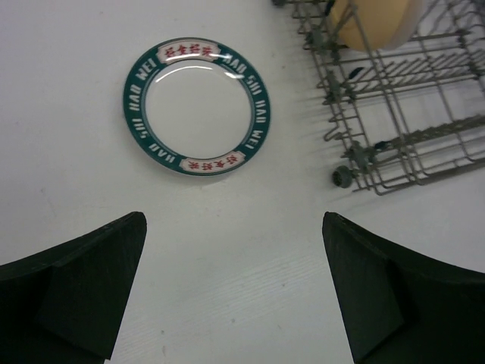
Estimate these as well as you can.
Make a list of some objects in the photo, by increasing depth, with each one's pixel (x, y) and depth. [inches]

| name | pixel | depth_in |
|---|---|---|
| yellow bowl | [388, 24] | 14.8 |
| white plate green rim | [144, 70] | 15.5 |
| metal dish rack | [411, 114] | 21.5 |

